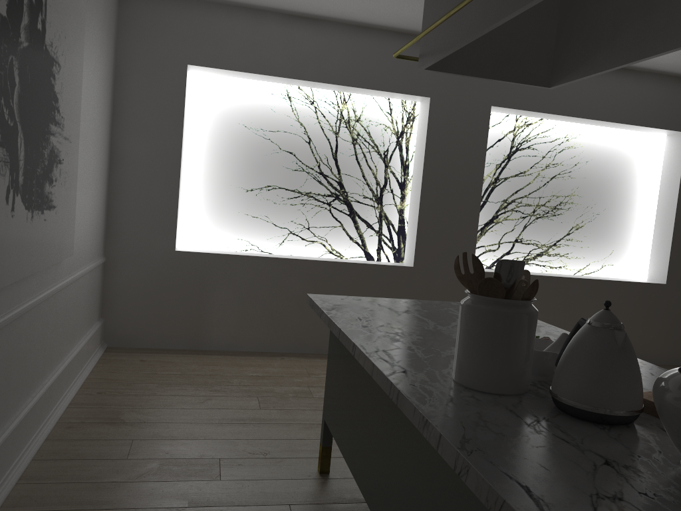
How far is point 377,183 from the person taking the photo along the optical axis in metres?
4.75

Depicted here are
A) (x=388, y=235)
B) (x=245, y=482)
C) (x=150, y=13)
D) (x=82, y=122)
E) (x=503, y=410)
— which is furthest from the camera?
(x=388, y=235)

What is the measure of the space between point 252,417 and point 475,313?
1.95m

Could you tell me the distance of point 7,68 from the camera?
1.78 metres

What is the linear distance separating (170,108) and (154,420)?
2.13 meters

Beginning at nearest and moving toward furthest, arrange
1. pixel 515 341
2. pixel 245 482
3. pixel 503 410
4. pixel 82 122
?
1. pixel 503 410
2. pixel 515 341
3. pixel 245 482
4. pixel 82 122

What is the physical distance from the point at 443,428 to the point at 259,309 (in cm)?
328

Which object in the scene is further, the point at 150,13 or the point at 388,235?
the point at 388,235

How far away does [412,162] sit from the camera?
15.7ft

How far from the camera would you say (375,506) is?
1.66 metres

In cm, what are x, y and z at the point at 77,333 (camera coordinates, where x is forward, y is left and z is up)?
(327, 146, -43)

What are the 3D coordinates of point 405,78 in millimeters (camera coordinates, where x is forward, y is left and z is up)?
(4295, -472, 1286)

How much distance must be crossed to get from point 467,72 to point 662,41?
1.62 feet

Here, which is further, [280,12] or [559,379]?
[280,12]

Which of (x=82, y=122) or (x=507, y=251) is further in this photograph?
(x=507, y=251)

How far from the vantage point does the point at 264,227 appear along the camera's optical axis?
4594 mm

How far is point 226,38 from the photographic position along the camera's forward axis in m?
4.00

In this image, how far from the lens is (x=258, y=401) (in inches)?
126

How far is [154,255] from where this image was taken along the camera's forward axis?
4.05m

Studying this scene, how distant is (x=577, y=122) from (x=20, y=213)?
13.9ft

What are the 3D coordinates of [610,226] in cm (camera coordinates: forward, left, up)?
(525, -241, 26)

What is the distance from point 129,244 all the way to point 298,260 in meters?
1.16

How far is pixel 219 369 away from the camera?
3731 mm
